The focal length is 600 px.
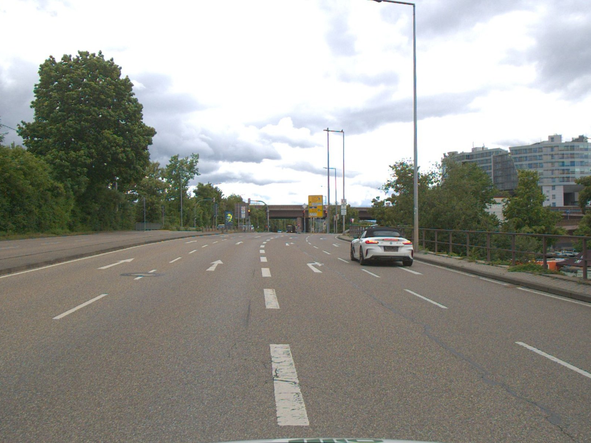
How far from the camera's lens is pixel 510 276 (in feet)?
53.6

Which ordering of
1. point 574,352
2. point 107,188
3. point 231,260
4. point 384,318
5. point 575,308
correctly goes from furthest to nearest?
point 107,188, point 231,260, point 575,308, point 384,318, point 574,352

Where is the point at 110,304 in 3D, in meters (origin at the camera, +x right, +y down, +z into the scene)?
(-3.29, 1.41, 10.64)

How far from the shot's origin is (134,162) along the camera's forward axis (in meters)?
55.8

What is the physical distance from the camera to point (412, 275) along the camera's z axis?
17314 millimetres

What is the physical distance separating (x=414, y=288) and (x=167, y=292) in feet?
18.8

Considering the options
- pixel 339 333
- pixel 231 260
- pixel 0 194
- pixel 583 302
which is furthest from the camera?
pixel 0 194

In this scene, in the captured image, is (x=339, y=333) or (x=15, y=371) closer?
(x=15, y=371)

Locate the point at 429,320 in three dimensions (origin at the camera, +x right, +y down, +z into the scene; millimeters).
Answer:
(2105, 1495, 9387)

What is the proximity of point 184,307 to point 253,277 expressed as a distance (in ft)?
18.7

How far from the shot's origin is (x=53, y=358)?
661 centimetres

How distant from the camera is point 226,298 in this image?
1176 centimetres

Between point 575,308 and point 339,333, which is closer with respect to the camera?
point 339,333

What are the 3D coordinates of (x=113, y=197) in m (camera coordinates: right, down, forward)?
(-19.82, -2.46, 65.41)

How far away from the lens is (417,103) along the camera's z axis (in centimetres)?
2751

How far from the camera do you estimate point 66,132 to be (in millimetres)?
51785

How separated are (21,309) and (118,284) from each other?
390cm

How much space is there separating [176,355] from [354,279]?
9.70 metres

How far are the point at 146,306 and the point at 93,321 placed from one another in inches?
65.1

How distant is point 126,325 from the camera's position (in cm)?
867

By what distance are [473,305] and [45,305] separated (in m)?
7.67

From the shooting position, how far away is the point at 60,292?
12060 mm

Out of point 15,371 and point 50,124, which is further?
point 50,124
